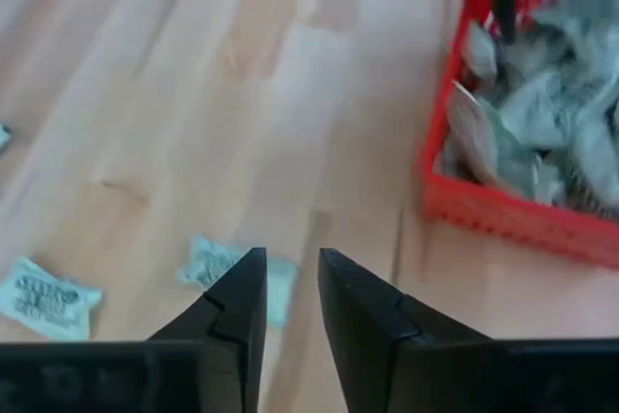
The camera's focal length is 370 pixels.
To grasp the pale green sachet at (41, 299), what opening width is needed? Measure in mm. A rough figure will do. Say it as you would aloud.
Twenty-six millimetres
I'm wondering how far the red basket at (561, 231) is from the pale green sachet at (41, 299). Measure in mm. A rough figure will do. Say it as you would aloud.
Two hundred twenty-six millimetres
